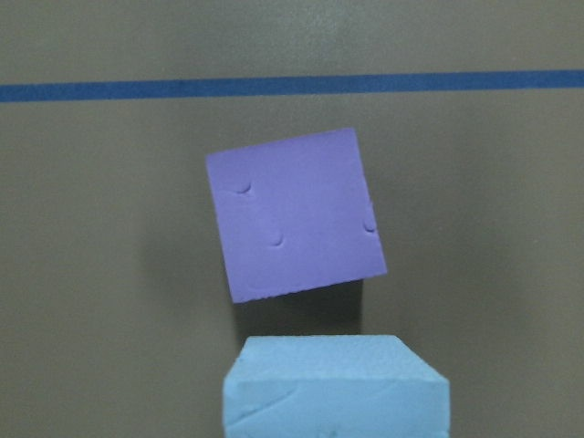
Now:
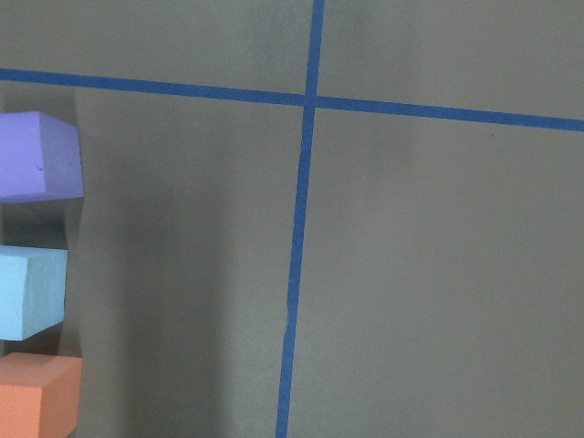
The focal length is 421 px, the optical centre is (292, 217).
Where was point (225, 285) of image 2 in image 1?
out of view
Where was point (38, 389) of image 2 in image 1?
out of view
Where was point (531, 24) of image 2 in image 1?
out of view
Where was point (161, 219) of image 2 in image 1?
[493, 291]
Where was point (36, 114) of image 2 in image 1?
[351, 132]
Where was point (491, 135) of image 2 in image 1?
out of view
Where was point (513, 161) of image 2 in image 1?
out of view
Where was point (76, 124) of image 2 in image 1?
hidden
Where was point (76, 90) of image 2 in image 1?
[331, 99]
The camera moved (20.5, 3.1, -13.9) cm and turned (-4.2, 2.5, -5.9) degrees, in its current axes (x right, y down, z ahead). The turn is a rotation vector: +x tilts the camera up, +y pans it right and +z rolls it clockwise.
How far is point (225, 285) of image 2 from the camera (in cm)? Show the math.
In image 1: out of view, so can't triangulate
Depth ~ 36.9 cm
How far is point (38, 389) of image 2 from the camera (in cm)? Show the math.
In image 1: out of view, so can't triangulate
Depth ~ 30.5 cm
